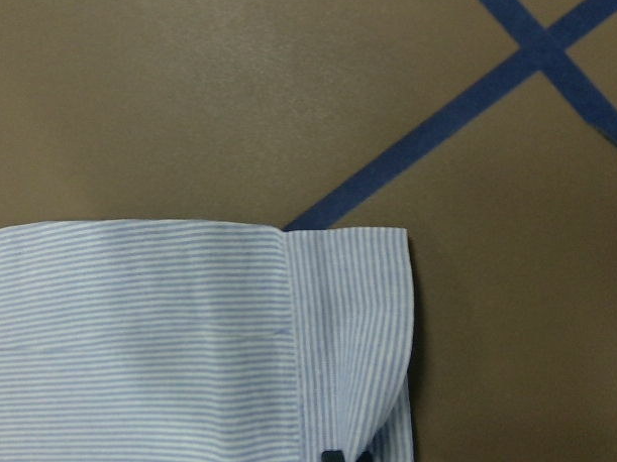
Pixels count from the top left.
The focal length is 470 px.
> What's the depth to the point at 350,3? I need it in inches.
Approximately 7 in
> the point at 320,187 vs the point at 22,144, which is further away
The point at 22,144
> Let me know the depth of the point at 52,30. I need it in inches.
Approximately 8 in
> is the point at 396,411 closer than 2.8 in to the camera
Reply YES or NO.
NO
